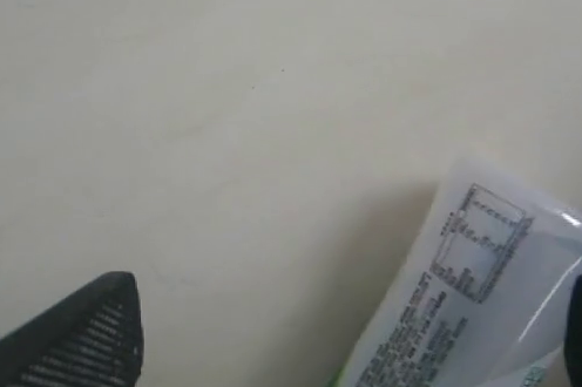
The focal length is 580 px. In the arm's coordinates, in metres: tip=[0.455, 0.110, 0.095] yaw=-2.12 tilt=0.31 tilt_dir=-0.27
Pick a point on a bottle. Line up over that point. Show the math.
Bottle: pixel (472, 328)
Where the gripper would land: (376, 215)
Gap right in the picture ≈ 0.032 m
Gap up in the picture ≈ -0.024 m
Picture right, in the arm's axes = (cos(yaw), sin(yaw)) = (cos(-2.12), sin(-2.12)) = (-0.522, -0.853)
Picture up, in the arm's axes = (-sin(yaw), cos(yaw)) = (0.853, -0.522)
Move = gap right × picture right + gap up × picture up = 0.032 × (-0.522, -0.853) + (-0.024) × (0.853, -0.522) = (-0.037, -0.015) m
New position = tip + move = (0.455, 0.110) + (-0.037, -0.015) = (0.418, 0.095) m
Length of the move = √((-0.037)² + (-0.015)²) = 0.040 m
Lined up to begin with (within 0.02 m)? 0.040 ≥ 0.02, so no
